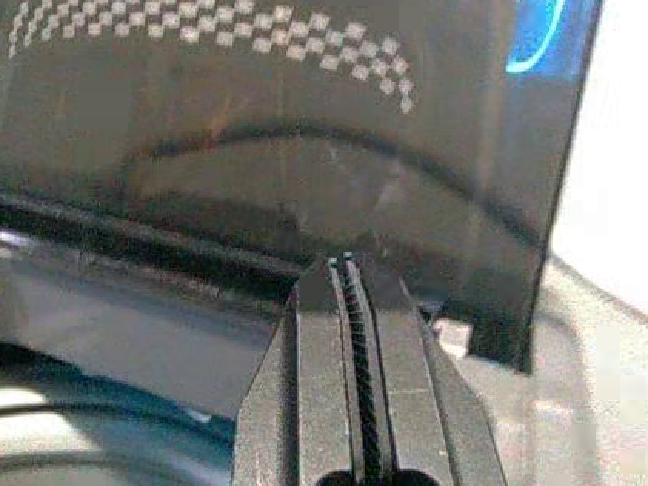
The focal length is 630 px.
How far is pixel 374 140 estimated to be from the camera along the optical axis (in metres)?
0.30

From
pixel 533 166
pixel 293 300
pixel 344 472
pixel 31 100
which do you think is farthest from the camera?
pixel 31 100

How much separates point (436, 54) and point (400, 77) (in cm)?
1.9

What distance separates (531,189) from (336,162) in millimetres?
92

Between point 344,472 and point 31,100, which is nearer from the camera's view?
point 344,472

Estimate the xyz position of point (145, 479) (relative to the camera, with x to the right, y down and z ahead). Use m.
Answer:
(-0.126, 0.165, 0.438)

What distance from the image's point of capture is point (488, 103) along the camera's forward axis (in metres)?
0.28

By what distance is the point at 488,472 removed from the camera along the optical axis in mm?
72

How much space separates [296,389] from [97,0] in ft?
1.07

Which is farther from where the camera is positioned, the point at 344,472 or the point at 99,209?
the point at 99,209

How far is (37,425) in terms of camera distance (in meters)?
0.42

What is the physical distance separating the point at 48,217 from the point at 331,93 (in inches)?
7.80

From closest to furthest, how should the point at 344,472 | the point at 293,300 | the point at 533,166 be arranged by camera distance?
the point at 344,472
the point at 293,300
the point at 533,166

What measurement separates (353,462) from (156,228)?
0.31 m

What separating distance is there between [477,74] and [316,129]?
8.1 centimetres

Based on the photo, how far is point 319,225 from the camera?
0.32 m

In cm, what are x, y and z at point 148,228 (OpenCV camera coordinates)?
(-10.3, -0.9, 35.6)

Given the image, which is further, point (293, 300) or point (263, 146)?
point (263, 146)

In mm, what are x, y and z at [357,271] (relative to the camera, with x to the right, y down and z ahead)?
(5, 4, 97)

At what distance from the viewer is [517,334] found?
0.29 meters

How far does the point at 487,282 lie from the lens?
0.973 feet

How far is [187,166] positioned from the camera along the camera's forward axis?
0.34m

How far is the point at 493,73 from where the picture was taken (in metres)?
0.28
